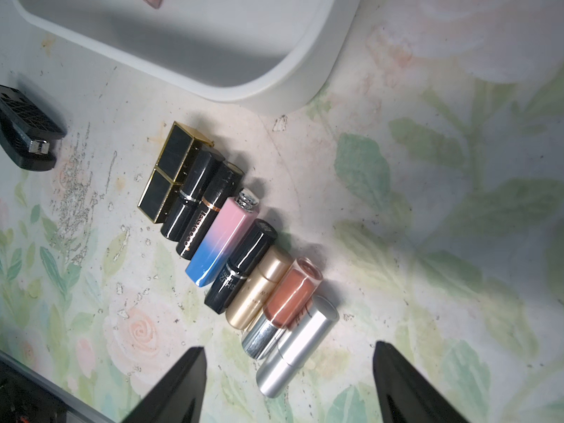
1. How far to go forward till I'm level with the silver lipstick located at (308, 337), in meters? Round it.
0.05
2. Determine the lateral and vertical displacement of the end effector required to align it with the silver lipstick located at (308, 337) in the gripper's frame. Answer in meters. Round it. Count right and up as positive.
[0.02, -0.05]
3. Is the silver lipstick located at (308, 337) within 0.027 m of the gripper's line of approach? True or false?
false
